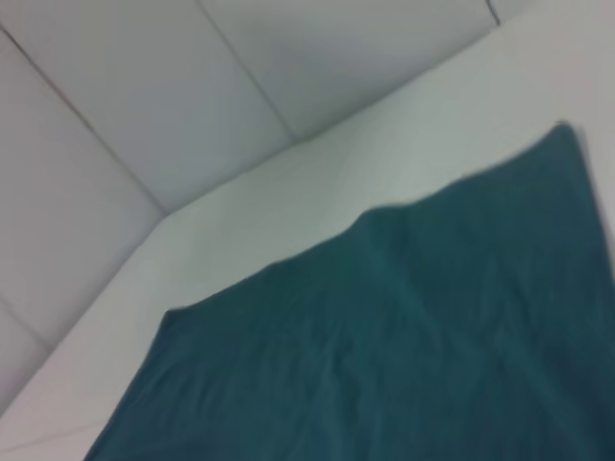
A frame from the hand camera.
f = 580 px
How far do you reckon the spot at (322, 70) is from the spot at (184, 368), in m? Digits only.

0.569

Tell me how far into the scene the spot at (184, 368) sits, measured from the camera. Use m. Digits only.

0.628

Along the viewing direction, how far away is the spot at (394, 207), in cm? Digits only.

61.9

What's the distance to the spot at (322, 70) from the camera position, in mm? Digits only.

981

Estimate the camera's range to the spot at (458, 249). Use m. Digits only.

0.487

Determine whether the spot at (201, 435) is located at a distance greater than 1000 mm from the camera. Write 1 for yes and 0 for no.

0

